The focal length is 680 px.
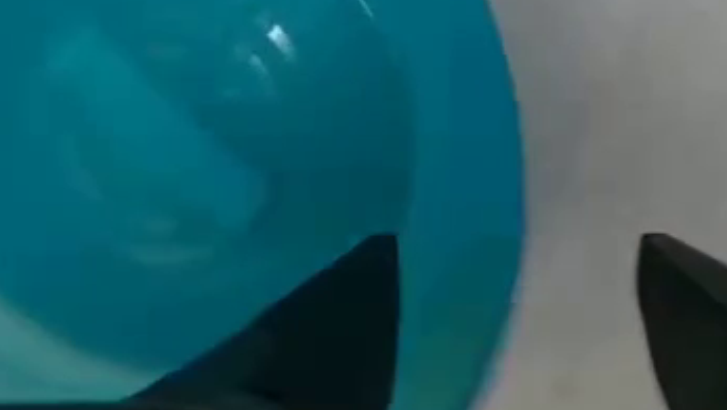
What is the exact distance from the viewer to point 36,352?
143 millimetres

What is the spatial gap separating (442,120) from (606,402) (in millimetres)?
63

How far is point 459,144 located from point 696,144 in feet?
0.142

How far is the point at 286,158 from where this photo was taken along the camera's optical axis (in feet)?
0.426

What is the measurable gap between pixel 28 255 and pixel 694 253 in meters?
0.121

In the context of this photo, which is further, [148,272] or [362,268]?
[148,272]

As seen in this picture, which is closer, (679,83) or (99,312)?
(679,83)

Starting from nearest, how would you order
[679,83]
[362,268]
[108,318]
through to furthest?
1. [362,268]
2. [679,83]
3. [108,318]

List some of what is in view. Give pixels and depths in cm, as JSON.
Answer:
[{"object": "cyan bowl", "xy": [137, 125], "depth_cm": 13.5}]

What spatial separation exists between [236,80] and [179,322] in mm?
47

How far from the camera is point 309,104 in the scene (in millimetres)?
128

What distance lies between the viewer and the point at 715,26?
0.112 meters

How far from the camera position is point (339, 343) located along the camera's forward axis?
0.075 metres

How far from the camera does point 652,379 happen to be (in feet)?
0.426

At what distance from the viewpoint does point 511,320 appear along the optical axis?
0.132 m

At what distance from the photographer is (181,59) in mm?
131

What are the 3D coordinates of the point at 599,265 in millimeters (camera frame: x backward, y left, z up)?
(-124, -44, -11)

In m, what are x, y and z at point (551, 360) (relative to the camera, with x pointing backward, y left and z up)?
(-0.129, -0.036, -0.030)
